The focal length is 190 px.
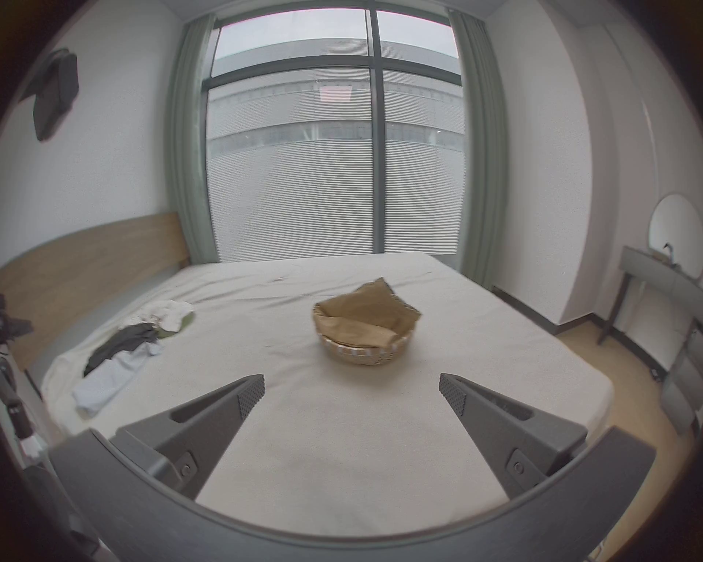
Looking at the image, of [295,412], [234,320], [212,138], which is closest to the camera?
[295,412]

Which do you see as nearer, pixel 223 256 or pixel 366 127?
pixel 366 127

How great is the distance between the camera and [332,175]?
1352 mm

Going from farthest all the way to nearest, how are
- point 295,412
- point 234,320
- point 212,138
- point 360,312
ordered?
point 212,138, point 234,320, point 360,312, point 295,412

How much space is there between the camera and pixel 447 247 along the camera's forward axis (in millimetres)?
1536

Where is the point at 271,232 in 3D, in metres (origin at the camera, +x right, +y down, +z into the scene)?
(-0.639, -0.400, 1.437)

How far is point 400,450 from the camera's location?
9.55 inches

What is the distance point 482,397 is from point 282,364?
46.5 centimetres

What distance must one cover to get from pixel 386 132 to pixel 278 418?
1.672 m

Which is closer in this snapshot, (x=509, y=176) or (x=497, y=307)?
(x=497, y=307)

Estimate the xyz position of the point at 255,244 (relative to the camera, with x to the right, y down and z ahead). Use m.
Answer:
(-0.790, -0.308, 1.444)

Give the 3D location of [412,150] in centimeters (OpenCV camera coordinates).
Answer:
(46.6, -100.2, 122.8)

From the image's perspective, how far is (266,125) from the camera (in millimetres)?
1133

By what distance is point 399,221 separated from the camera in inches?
56.24

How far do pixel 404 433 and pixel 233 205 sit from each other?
1.733 meters

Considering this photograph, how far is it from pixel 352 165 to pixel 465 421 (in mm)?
1602

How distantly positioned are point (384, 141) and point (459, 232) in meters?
0.948

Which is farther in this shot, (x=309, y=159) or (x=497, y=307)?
(x=309, y=159)

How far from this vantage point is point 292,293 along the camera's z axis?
81.6 cm

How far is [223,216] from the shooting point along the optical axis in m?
1.341

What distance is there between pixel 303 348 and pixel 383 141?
56.12 inches

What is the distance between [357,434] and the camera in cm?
27.5

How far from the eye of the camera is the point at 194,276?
1067 millimetres
